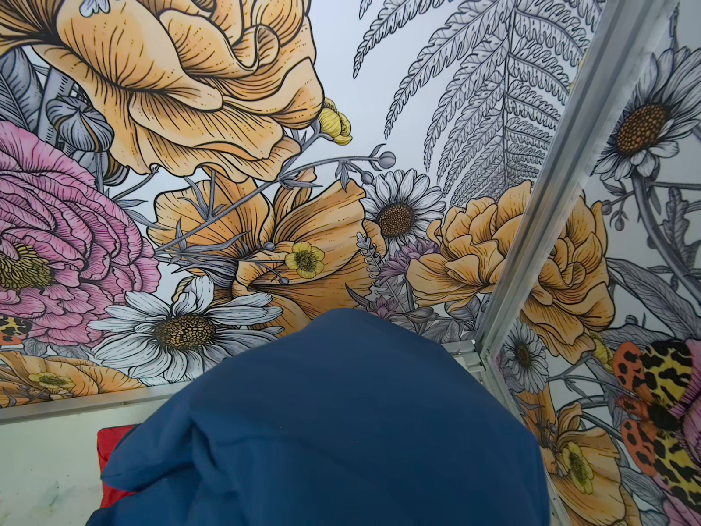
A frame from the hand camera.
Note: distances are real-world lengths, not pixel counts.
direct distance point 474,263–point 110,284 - 55.3 cm
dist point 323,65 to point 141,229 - 29.2 cm
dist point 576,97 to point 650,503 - 43.1 cm
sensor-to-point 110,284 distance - 43.7 cm
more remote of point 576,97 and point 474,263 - point 474,263
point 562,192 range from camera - 36.9 cm
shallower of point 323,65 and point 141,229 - point 323,65
